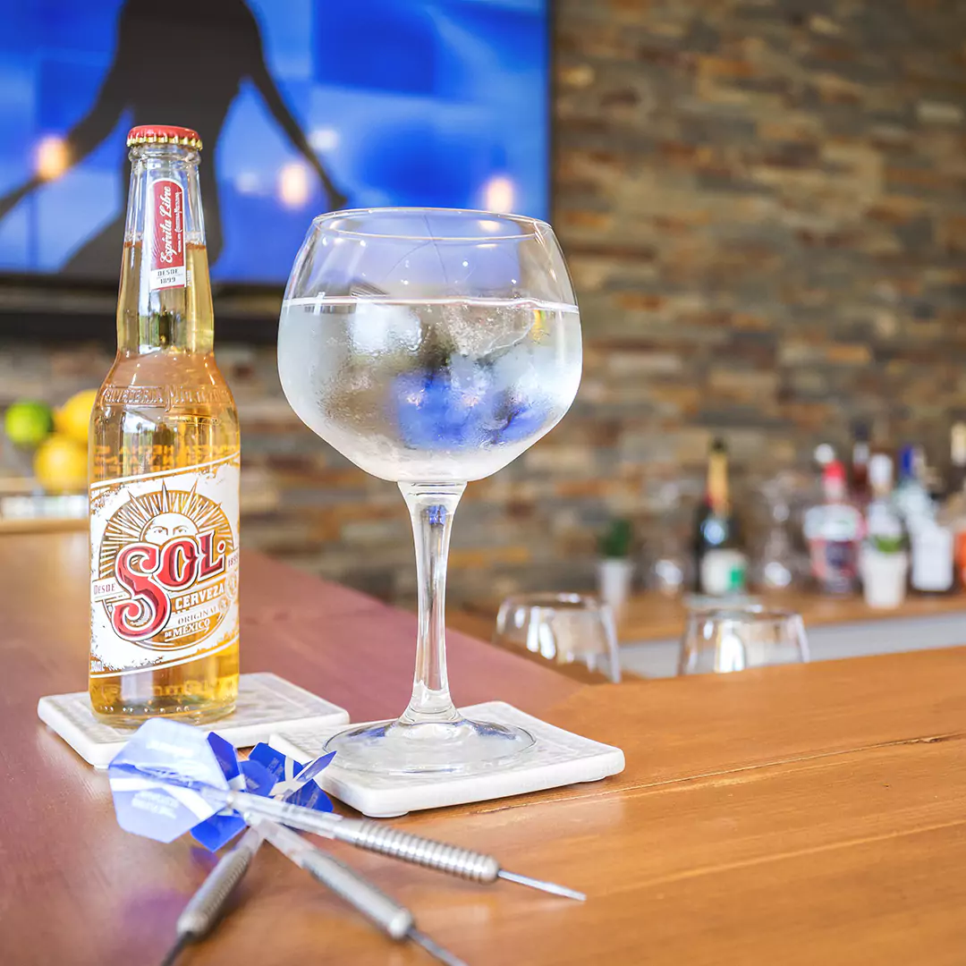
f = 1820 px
**Question:** How much is the width of the stemmed balloon glass near (429, 405) in centimeters? Return JSON.
**Answer:** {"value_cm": 10.8}

**Question:** I need the length of the marble coaster near (461, 788). In centimeters, please. Return JSON.
**Answer:** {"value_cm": 13.3}

**Question:** The length of the red bottle cap near (164, 135) is what in centimeters? Return JSON.
**Answer:** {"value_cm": 3.1}

**Question:** What length does the stemmed balloon glass near (429, 405) have in centimeters? Return JSON.
**Answer:** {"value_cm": 21.7}

